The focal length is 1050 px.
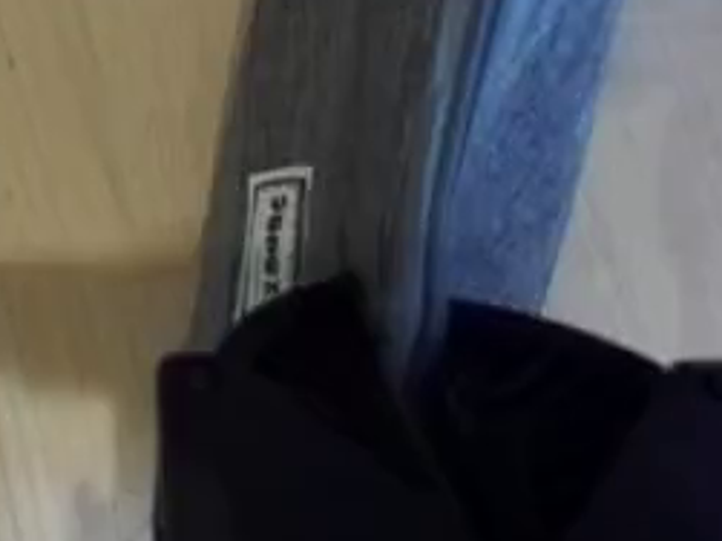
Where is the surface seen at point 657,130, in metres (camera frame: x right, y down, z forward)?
(0.075, -0.036, 0.294)

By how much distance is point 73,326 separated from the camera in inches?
10.23

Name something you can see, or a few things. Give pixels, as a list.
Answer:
- fabric [432, 18]

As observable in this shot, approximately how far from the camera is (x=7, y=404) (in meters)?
0.25

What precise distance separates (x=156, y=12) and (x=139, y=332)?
8.5 cm

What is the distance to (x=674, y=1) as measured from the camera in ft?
0.98

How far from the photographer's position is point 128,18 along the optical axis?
0.891 feet

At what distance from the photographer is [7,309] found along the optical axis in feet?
0.84

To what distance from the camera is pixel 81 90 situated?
26.7 cm

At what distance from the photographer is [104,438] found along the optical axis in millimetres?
258

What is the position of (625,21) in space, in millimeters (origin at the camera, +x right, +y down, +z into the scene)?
(67, -65, 295)

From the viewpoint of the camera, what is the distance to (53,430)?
0.26 m
